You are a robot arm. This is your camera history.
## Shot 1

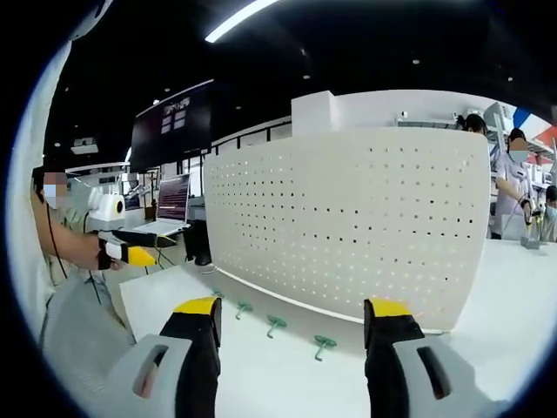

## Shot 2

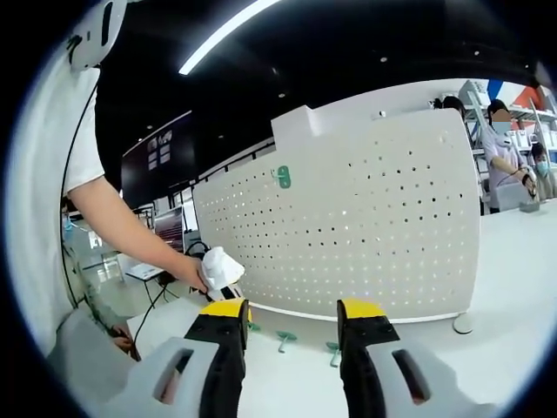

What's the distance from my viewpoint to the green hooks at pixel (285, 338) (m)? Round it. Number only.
0.30
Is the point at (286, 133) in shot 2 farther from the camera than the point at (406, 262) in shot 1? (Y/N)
Y.
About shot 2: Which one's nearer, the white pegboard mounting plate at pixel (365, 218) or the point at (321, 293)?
white pegboard mounting plate at pixel (365, 218)
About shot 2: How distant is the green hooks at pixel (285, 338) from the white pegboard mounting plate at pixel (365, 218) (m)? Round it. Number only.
0.27
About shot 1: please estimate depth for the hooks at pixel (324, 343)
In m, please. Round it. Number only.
0.26
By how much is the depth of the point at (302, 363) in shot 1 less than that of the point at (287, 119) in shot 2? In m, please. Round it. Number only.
2.62
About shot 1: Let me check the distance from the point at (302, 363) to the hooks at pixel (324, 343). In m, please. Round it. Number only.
0.06
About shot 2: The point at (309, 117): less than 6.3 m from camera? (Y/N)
Y.
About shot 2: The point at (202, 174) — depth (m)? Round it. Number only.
4.91
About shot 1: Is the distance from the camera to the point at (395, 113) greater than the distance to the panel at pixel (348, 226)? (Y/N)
Y.
